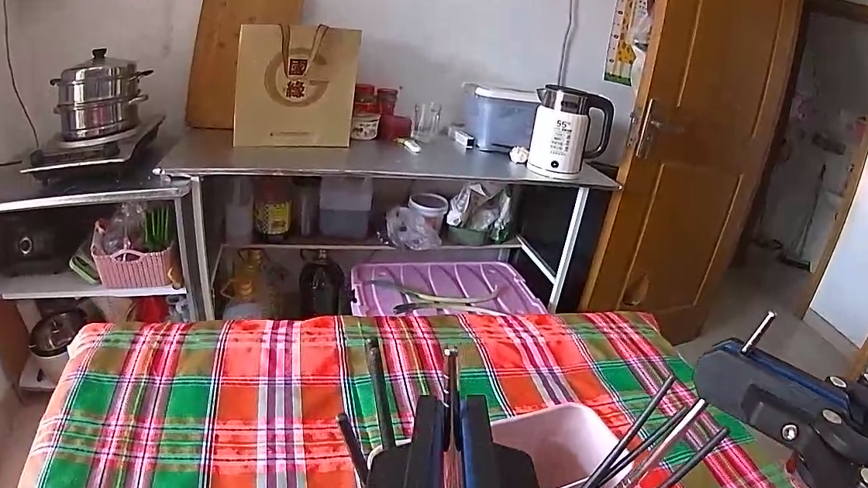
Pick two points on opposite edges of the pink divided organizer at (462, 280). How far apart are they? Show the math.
True size ≈ 54.1 cm
Opposite edges: (352, 289), (528, 286)
Size in the image = √((528 - 352)² + (289 - 286)²) = 176 px
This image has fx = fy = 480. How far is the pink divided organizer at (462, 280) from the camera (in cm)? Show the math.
Depth = focal length × true size / size in the image = 480 × 54.1 / 176 = 147.5 cm
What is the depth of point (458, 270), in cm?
152.8
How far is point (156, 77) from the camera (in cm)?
113.4
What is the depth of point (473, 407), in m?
0.11
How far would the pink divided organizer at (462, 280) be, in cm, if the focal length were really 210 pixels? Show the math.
Depth = focal length × true size / size in the image = 210 × 54.1 / 176 = 64.6 cm
